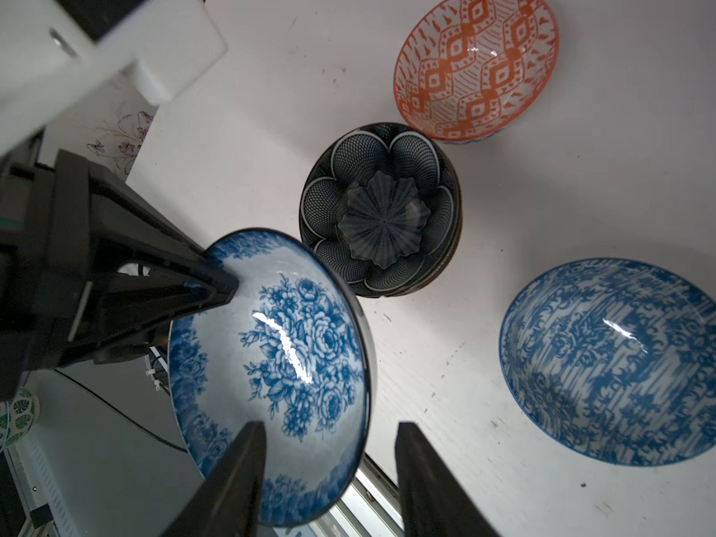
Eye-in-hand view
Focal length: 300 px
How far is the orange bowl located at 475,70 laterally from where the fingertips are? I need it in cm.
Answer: 13.6 right
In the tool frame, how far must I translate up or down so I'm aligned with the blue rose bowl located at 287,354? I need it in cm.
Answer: 3.5 down
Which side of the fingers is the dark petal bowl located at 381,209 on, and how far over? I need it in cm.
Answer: 4.6 right
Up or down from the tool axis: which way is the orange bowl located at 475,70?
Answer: up
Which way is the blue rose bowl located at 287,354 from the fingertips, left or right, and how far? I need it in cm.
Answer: 2.3 left
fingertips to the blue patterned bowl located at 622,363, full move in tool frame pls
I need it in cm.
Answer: 21.3 right, 6.6 down and 10.3 forward
